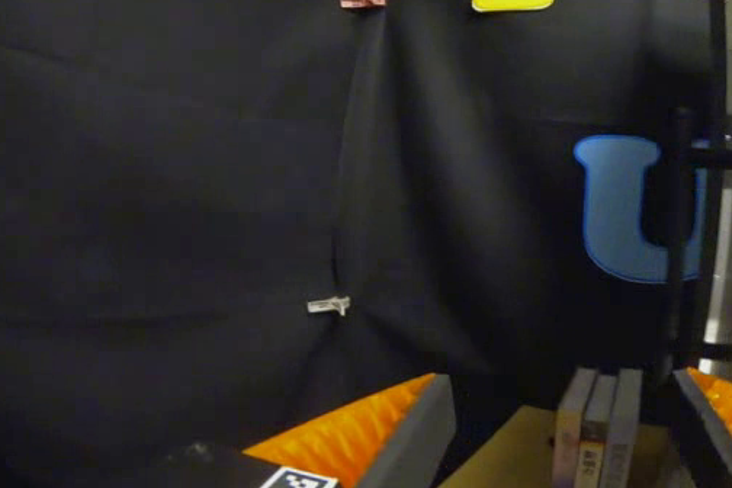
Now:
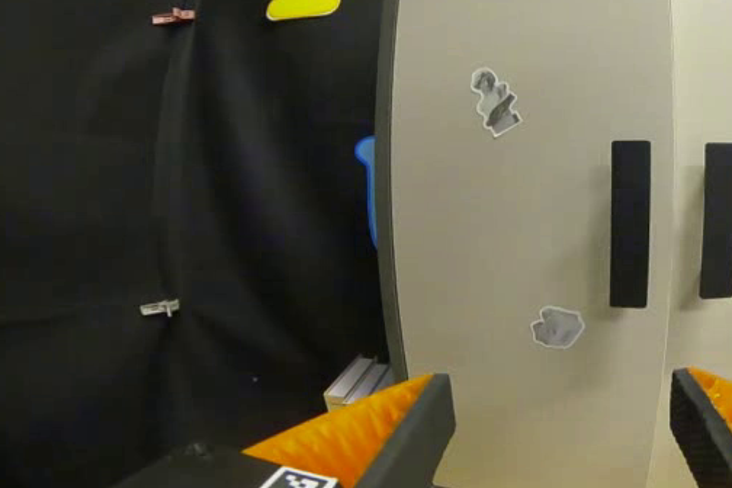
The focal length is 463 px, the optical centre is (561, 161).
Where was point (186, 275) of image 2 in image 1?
[362, 273]
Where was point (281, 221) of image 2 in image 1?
[484, 221]
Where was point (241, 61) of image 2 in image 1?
[443, 52]
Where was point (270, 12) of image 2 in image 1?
[476, 2]
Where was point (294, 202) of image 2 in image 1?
[501, 202]
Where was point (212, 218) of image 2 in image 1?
[402, 214]
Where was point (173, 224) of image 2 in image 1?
[355, 218]
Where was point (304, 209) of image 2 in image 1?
[512, 210]
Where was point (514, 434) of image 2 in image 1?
out of view
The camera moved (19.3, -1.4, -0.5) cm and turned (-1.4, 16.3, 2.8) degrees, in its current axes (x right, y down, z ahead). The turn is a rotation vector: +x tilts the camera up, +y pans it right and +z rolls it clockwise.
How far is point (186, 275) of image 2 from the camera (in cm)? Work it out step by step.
Match in image 1: (362, 273)
Lens distortion: too large to triangulate
Estimated depth: about 75.1 cm
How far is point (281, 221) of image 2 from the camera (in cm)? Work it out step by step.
Match in image 1: (484, 221)
Lens distortion: too large to triangulate
Estimated depth: about 85.2 cm
